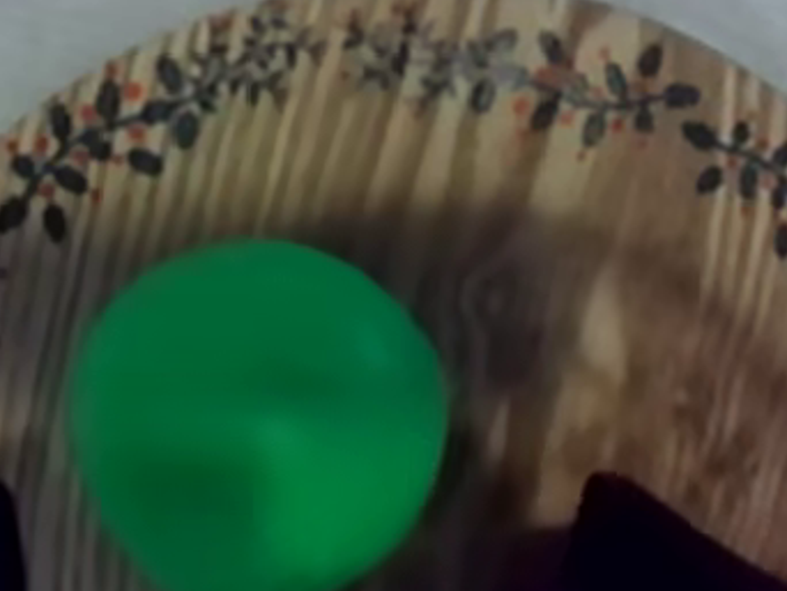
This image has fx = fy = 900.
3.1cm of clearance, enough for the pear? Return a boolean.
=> false
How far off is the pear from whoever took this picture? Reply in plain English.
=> From the lens, the pear is about 14.4cm away.
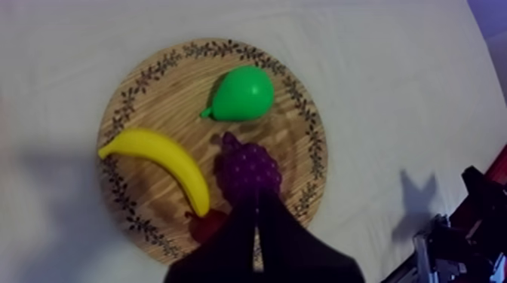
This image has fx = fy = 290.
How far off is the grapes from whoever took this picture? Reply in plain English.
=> From the lens, the grapes is about 35.9cm away.
